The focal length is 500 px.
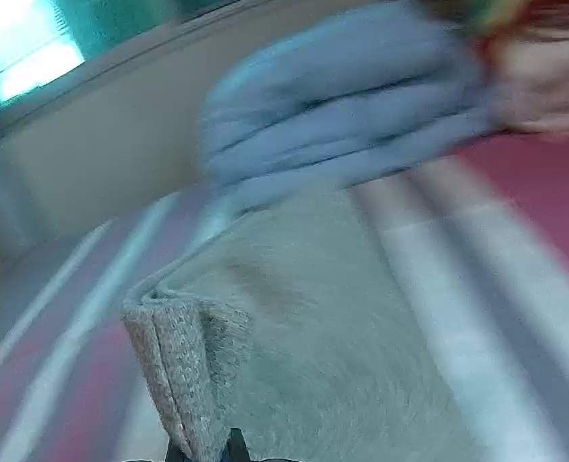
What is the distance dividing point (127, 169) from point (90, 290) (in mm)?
966

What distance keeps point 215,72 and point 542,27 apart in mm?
1189

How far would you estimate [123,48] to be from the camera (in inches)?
68.15

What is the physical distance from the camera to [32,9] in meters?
1.706

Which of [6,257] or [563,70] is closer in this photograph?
[563,70]

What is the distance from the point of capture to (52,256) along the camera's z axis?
1299 millimetres

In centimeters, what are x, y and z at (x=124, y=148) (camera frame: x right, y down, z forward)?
(-57.1, -31.4, 177.3)

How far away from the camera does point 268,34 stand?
169.9cm

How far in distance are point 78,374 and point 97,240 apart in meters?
0.669

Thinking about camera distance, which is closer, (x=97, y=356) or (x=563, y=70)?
(x=97, y=356)

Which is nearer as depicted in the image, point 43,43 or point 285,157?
point 285,157

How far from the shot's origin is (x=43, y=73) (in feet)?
5.935

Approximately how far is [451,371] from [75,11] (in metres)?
1.888

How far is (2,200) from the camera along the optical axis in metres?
1.686

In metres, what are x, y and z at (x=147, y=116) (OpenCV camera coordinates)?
(-0.476, -0.422, 1.747)

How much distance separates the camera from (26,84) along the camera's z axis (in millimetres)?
1821

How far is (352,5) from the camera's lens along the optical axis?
1685 millimetres

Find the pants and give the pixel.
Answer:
(181,365)
